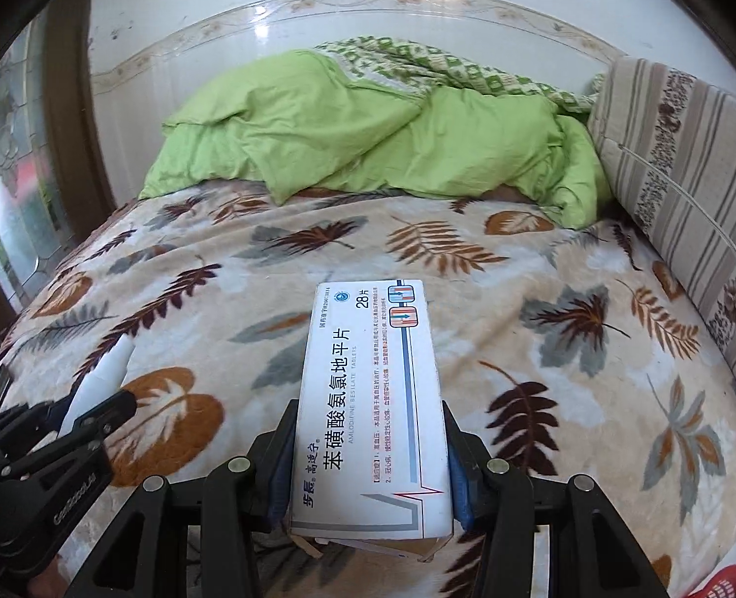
From the camera, how far is the spot at x=318, y=539?
[A] 1.7 cm [B] 3.4 cm [C] 0.8 cm [D] 6.9 cm
[D]
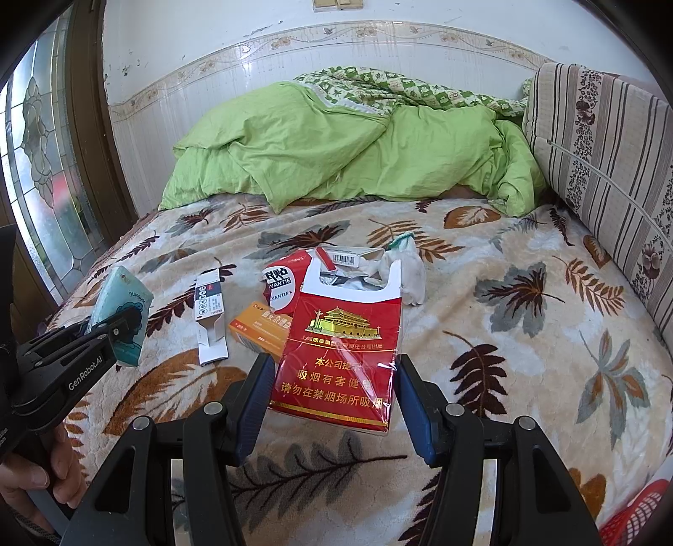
From the camera, how far is the spot at x=202, y=379?
[A] 14.0 cm [B] 35.5 cm [C] 8.8 cm [D] 22.3 cm
[D]
